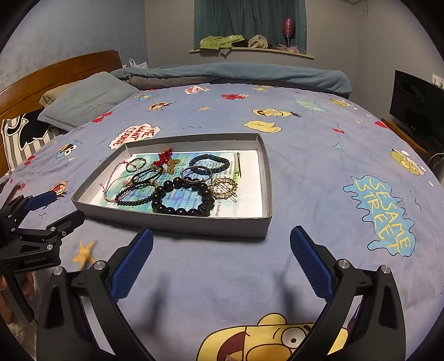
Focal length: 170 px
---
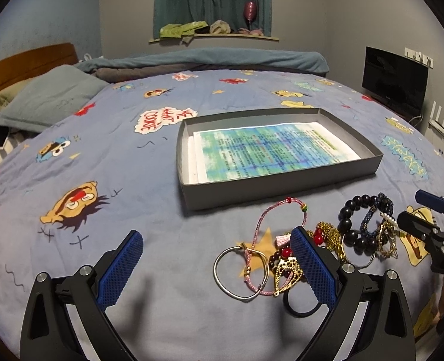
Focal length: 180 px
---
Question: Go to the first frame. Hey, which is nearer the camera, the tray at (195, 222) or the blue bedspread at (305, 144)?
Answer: The tray.

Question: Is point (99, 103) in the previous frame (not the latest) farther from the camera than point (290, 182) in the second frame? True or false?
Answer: True.

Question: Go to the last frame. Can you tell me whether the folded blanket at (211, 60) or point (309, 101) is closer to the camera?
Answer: Point (309, 101).

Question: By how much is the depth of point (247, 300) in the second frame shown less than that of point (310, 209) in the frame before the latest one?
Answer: 6.9 cm.

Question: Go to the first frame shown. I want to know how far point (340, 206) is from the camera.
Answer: About 19.0 cm.

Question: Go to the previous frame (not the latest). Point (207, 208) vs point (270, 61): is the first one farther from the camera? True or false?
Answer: False.

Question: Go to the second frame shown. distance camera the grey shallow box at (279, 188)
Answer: About 19.1 cm.

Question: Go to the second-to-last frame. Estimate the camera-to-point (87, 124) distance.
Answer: About 58.9 cm.

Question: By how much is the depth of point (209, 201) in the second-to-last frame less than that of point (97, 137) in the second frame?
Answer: 13.3 cm.

